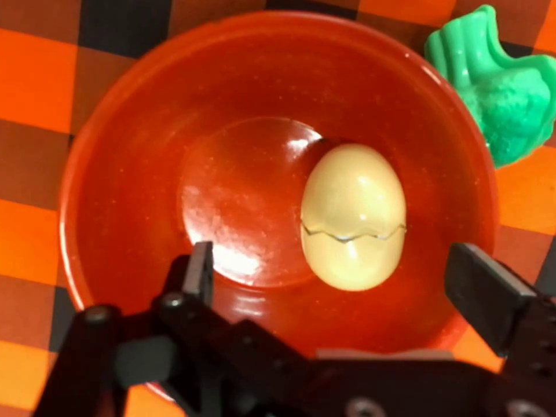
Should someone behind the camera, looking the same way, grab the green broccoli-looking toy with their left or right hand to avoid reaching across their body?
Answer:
Right
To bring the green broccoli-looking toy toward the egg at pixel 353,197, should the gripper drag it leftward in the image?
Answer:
Yes
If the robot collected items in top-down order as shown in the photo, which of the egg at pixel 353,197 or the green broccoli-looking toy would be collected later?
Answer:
The egg
